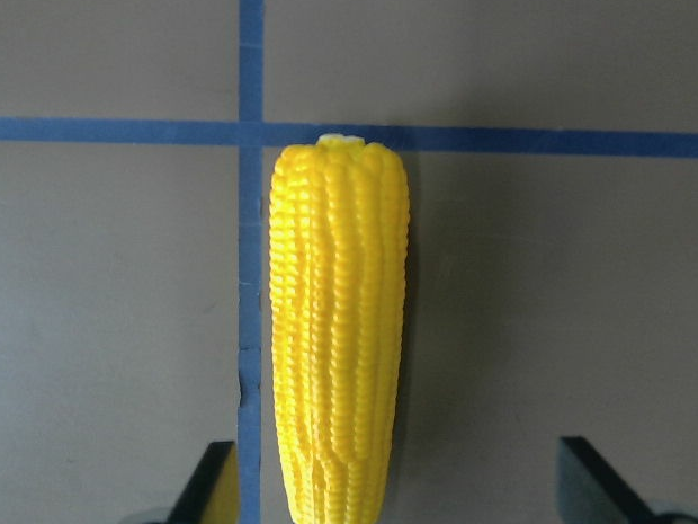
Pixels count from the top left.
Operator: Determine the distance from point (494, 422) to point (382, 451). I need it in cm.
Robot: 5.9
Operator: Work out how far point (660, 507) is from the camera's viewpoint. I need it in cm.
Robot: 23.0
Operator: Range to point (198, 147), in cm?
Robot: 21.8
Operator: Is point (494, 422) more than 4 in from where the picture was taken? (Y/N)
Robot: Y
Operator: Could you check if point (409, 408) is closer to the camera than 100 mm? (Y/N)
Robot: N
